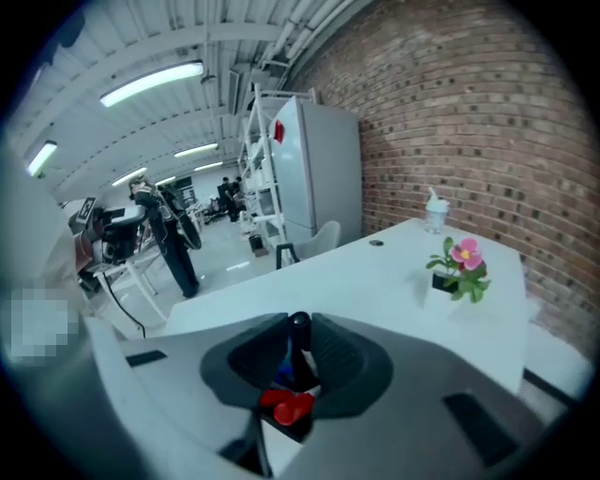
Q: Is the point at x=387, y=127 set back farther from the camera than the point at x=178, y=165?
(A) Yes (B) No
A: B
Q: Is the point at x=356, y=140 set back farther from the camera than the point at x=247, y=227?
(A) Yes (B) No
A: B
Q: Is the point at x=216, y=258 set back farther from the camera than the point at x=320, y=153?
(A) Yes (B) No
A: A
